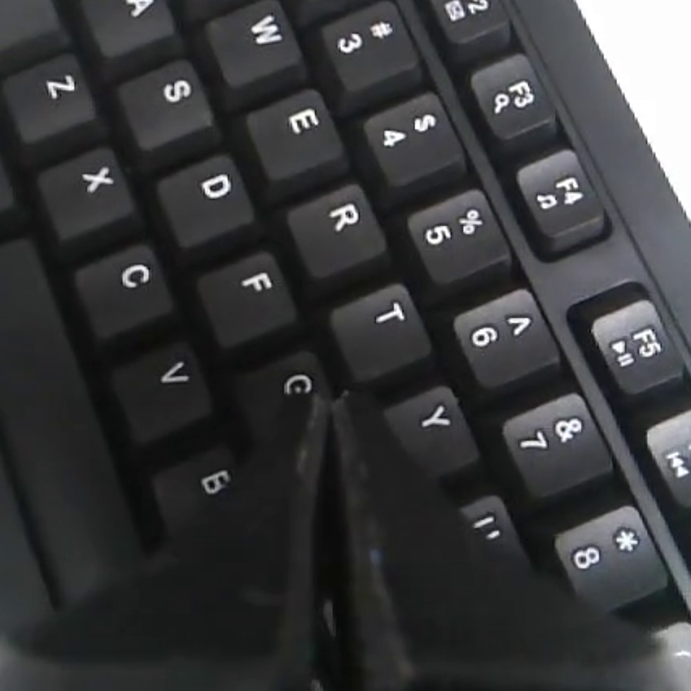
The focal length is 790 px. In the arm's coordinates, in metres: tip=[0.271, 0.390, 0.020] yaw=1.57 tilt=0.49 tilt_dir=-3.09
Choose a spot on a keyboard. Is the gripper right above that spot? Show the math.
Keyboard: at (170, 175)
Spot straight below the gripper: (328, 483)
Offset right in the image ≈ -0.029 m
Offset up in the image ≈ 0.053 m
Image right, in the arm's axes = (cos(yaw), sin(yaw)) = (cos(1.57), sin(1.57)) = (0.001, 1.000)
Image up, in the arm's axes = (-sin(yaw), cos(yaw)) = (-1.000, 0.001)
Move = offset right · image right + offset up · image up = -0.029 · (0.001, 1.000) + 0.053 · (-1.000, 0.001) = (-0.053, -0.029) m
Goal = tip + move = (0.271, 0.390) + (-0.053, -0.029) = (0.218, 0.361) m
Length of the move = √((-0.053)² + (-0.029)²) = 0.060 m
Lined up (within 0.02 m)? 0.060 ≥ 0.02, so no
